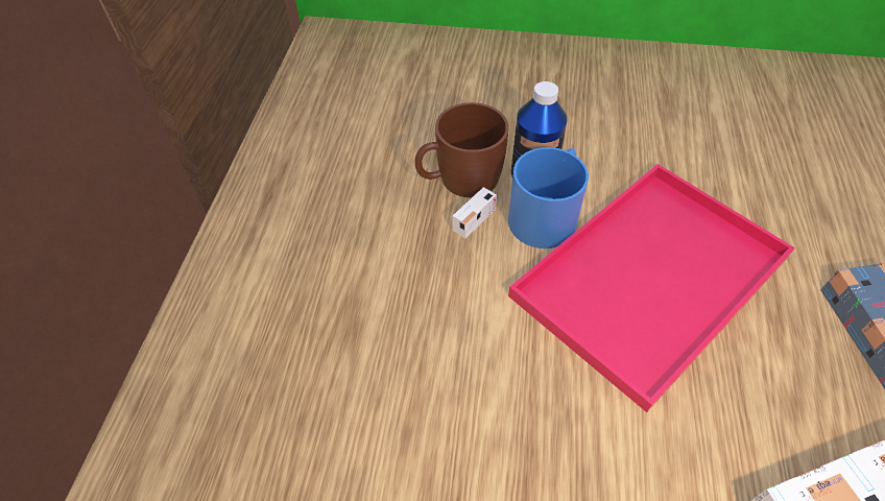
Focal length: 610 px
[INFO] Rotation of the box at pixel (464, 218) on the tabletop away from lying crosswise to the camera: 50 deg
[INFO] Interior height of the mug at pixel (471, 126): 0.09 m
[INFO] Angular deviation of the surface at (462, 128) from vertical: 3 deg
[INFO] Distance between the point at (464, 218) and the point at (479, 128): 0.15 m
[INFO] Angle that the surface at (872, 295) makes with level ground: 0 deg
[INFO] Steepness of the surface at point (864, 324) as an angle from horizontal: 90 deg
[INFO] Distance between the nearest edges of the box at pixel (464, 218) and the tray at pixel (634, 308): 0.10 m
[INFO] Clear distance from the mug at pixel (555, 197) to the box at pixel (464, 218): 0.02 m
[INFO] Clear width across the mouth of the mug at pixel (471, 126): 0.09 m
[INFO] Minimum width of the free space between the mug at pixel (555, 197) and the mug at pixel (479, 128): 0.03 m
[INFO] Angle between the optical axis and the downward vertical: 37 deg
